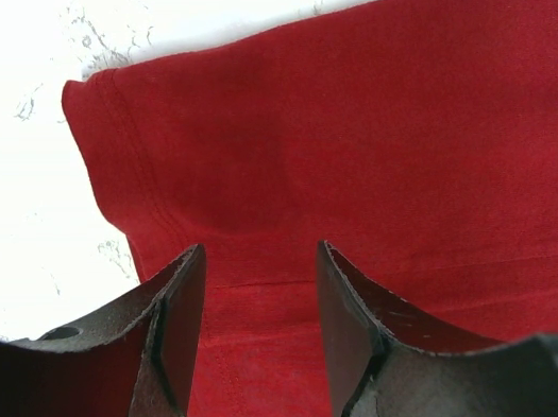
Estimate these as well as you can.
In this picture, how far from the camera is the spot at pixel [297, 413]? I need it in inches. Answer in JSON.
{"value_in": 8.4}

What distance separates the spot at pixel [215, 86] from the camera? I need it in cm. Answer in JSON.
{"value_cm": 16.7}

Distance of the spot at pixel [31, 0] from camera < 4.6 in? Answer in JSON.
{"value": false}

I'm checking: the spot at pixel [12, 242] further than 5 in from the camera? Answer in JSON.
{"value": true}

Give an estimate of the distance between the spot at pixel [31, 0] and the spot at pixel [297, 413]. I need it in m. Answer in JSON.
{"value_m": 0.226}

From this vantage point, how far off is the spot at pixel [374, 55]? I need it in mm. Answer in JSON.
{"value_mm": 160}

